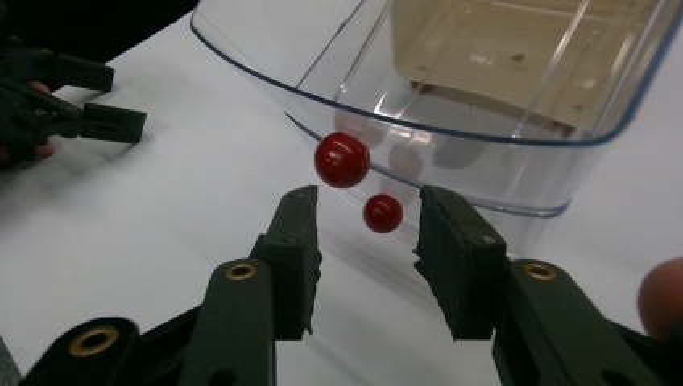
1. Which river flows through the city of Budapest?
The Danube flows through Budapest.
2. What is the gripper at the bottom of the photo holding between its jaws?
Nothing, the jaws are open
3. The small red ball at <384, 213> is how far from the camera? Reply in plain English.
That's 15.0 cm.
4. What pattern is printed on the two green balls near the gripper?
The balls are red and plain
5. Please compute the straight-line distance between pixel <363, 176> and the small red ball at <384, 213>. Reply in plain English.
Straight line: 4.6 cm.
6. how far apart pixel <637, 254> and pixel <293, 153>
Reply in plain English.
Somewhere around 18.8 cm.
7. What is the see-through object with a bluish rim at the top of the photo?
A clear plastic container
